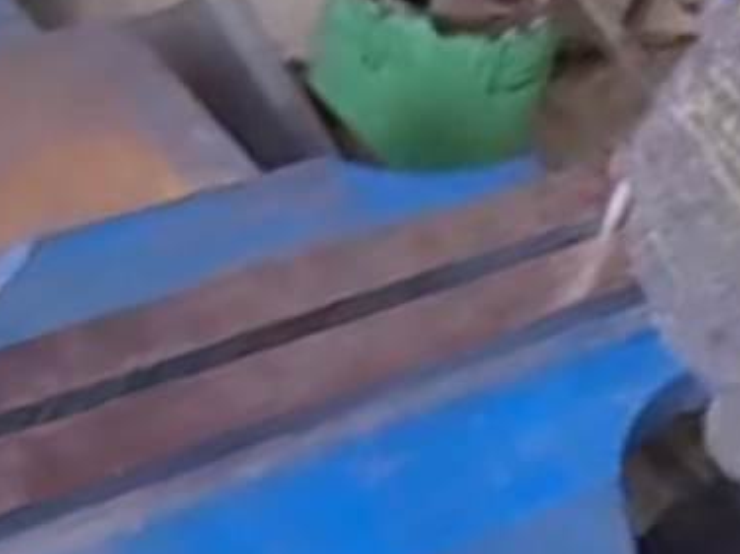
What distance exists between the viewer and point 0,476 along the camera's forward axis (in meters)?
0.382

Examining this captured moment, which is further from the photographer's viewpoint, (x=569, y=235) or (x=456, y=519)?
(x=569, y=235)

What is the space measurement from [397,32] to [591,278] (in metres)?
1.004

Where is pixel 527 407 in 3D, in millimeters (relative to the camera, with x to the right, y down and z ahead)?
(47, 39, 459)

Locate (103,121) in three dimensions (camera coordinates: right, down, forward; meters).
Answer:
(-0.111, -0.065, 0.620)

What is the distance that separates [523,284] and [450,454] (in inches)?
2.65

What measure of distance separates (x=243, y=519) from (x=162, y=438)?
31mm

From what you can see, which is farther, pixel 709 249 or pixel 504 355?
pixel 504 355

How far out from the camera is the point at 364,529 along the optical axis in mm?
412

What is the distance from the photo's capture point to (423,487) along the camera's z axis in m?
0.426

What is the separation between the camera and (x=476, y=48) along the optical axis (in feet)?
4.782

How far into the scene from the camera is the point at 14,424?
1.309 ft

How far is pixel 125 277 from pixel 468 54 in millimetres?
1023

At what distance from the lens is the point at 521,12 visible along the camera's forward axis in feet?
4.795

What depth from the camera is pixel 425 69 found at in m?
1.478

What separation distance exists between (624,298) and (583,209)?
0.110ft

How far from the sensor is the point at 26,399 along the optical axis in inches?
15.90

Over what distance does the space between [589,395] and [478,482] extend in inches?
2.23

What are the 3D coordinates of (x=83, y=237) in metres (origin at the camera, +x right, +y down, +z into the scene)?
(-0.091, -0.013, 0.473)

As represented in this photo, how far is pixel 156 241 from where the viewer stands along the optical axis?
48.0 centimetres
